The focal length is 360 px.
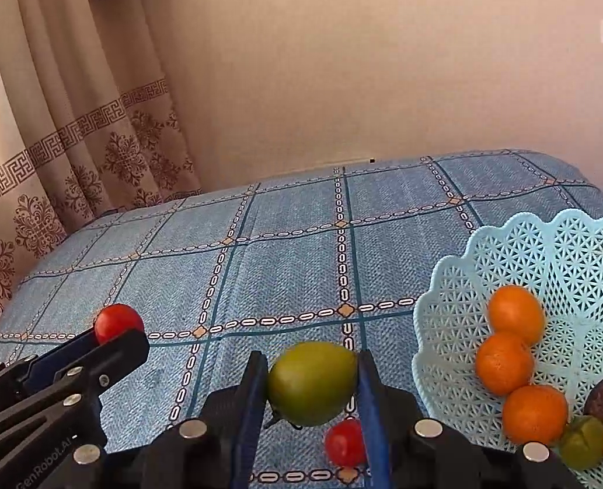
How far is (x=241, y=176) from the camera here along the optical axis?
120.7 centimetres

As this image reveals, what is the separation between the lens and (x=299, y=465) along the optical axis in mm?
183

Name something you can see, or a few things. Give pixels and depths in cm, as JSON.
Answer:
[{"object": "blue patterned tablecloth", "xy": [291, 258], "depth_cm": 35.0}]

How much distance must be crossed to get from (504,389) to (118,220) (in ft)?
1.932

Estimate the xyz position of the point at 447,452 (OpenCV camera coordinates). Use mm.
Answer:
(32, 45, 64)

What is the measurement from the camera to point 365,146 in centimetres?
110.6

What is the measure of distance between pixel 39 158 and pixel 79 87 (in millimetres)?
214

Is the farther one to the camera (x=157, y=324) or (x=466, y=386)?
(x=157, y=324)

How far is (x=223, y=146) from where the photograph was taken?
1150mm

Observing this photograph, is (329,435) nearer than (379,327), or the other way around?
(329,435)

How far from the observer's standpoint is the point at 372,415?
8.6 centimetres

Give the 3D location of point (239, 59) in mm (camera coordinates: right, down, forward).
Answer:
(-191, -567, 981)

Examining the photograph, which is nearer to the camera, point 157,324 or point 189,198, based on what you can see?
point 157,324

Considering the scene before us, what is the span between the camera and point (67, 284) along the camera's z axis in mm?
400

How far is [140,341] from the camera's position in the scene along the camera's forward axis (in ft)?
0.517

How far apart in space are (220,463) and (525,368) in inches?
6.83

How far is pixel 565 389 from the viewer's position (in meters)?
0.164

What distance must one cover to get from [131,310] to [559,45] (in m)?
1.308
